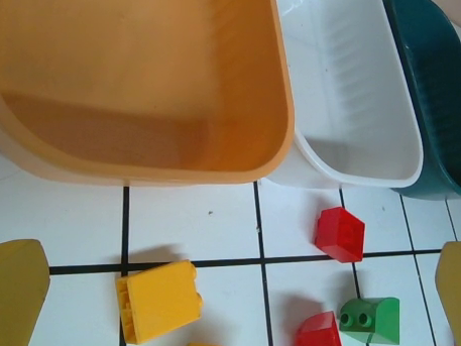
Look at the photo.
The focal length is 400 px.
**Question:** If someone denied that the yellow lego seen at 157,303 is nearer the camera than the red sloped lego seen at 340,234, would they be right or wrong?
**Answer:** wrong

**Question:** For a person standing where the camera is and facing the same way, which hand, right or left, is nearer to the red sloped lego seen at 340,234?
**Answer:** right

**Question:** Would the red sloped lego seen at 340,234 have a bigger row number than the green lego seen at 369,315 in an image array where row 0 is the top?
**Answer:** no

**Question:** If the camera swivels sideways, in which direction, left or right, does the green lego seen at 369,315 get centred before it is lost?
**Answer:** right

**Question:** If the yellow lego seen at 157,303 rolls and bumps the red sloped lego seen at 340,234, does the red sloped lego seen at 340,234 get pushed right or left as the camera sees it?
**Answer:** right

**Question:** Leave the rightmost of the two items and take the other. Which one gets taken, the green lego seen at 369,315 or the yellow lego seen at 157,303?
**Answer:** the yellow lego

